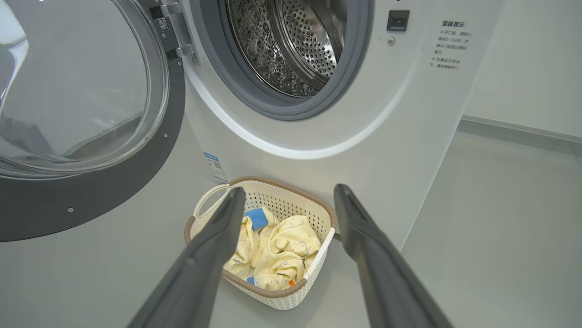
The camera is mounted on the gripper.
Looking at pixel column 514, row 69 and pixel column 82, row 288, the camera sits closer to pixel column 82, row 288.
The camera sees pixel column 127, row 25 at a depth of 37.2 cm.
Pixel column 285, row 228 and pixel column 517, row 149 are 84.6 cm apart.
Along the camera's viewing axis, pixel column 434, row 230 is 54.3 cm out.
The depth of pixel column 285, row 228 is 47.4 cm.
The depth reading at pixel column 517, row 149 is 73.9 cm.
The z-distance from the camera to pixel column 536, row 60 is 60.8 cm.
